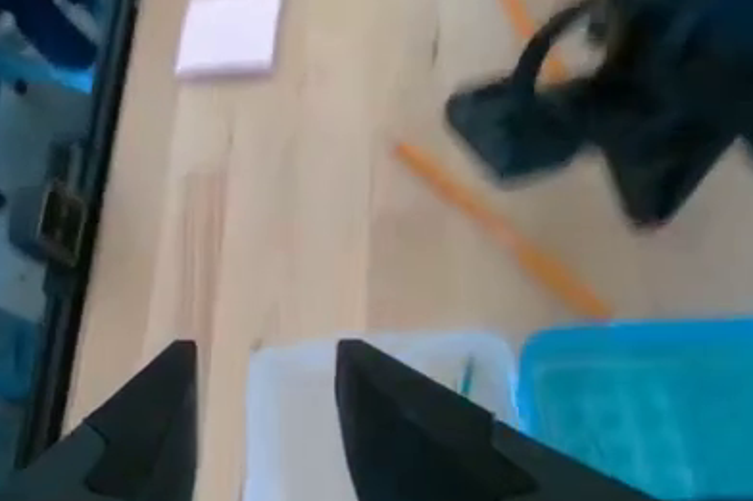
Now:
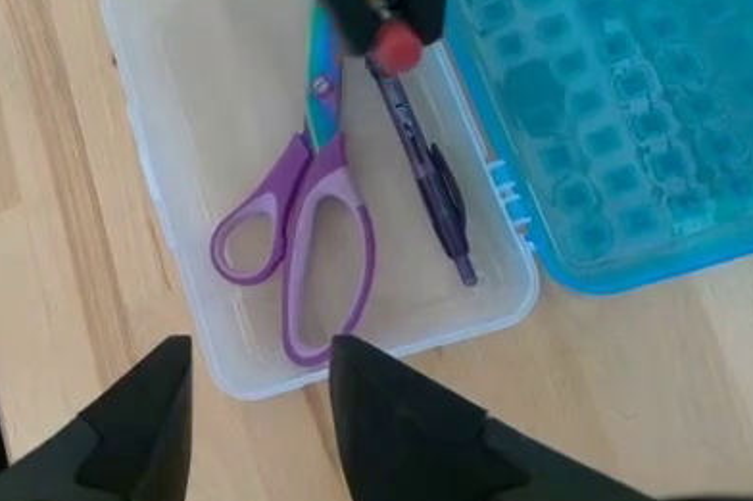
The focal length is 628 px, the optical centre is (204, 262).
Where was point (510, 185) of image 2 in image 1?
out of view
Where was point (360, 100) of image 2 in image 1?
hidden
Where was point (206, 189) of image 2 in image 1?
[298, 496]
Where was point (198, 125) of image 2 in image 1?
[310, 436]
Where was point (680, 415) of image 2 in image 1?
out of view
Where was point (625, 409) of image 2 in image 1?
out of view
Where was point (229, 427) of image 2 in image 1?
out of view
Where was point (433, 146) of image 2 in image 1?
out of view
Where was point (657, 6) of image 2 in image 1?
out of view
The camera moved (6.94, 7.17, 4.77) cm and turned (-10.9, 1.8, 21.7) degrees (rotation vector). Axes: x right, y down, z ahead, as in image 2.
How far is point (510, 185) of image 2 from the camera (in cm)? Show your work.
Match in image 1: out of view, so can't triangulate
Estimated depth ≈ 23.3 cm
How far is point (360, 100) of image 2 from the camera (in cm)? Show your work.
Match in image 1: hidden, so can't triangulate
Estimated depth ≈ 28.0 cm
